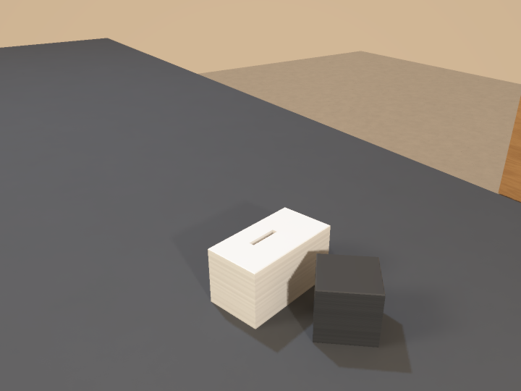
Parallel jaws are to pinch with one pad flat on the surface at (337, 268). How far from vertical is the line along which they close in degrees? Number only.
0
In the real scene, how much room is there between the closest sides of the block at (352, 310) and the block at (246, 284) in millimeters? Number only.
11
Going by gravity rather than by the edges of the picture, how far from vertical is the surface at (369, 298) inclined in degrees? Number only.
1
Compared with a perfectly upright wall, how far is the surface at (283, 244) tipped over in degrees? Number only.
90
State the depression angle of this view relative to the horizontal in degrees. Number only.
26
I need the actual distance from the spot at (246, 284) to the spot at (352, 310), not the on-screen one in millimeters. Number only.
67
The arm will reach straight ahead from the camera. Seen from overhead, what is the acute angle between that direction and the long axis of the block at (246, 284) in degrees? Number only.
42
